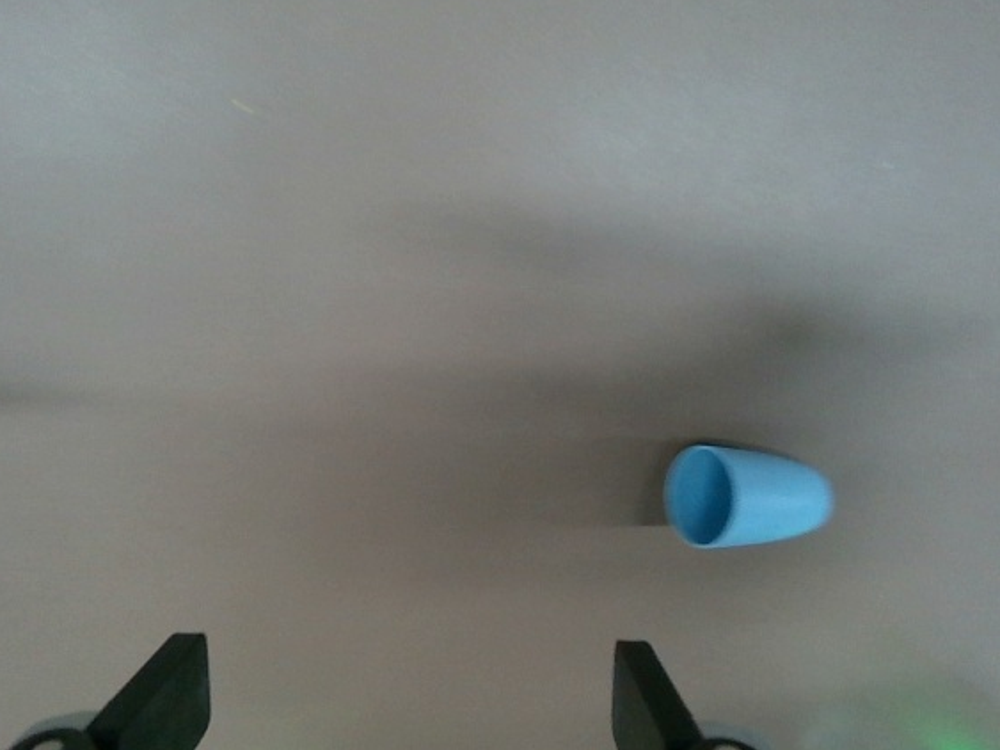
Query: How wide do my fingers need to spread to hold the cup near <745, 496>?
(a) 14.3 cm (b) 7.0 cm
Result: b
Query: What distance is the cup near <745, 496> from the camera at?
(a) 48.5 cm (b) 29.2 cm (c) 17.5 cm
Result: a
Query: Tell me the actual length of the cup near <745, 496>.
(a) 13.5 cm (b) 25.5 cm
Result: a
